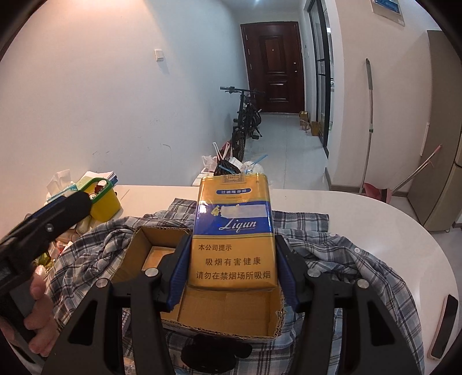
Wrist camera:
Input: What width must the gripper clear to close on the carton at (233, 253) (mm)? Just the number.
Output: 50
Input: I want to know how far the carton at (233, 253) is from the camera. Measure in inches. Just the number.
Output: 4
